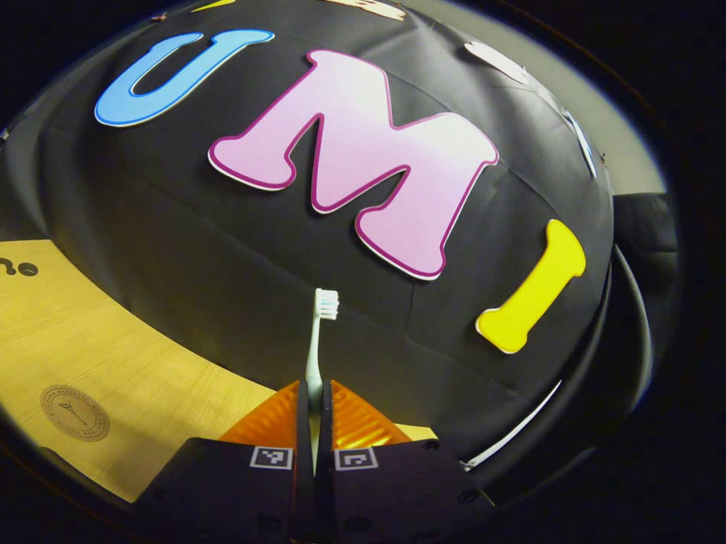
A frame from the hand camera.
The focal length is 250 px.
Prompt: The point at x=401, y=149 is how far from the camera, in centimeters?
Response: 29.8 centimeters.

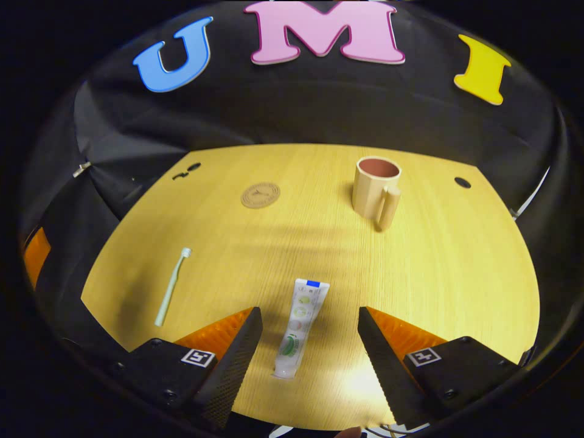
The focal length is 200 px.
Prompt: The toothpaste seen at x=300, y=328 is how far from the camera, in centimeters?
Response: 22.5 centimeters.

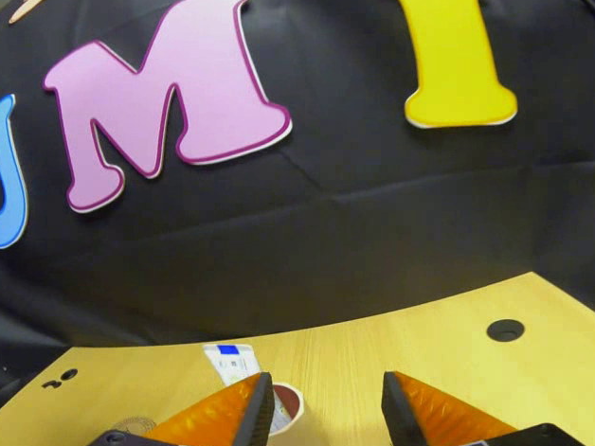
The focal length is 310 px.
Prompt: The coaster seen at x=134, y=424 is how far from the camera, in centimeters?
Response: 30.5 centimeters.

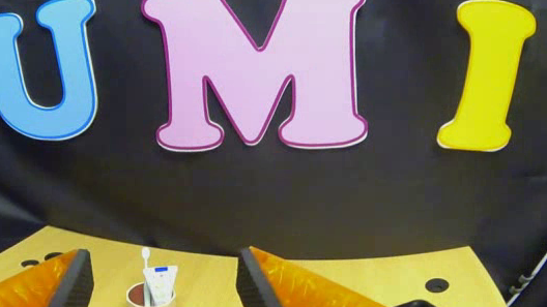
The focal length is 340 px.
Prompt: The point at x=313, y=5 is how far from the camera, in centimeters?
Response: 46.9 centimeters.

